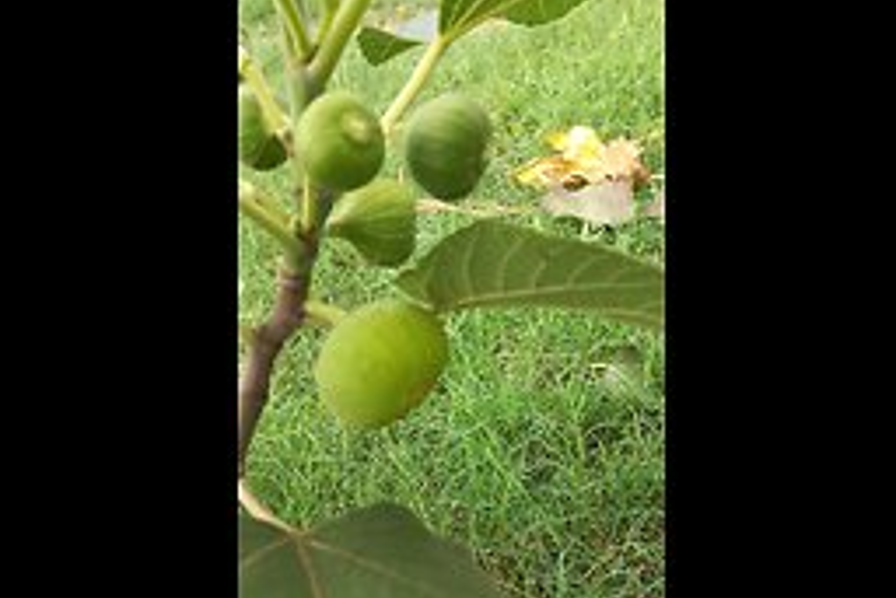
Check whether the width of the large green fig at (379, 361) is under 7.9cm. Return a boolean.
true

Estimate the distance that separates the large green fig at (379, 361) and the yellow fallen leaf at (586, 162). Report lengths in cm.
108cm

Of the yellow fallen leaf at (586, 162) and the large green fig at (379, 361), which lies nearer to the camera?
the large green fig

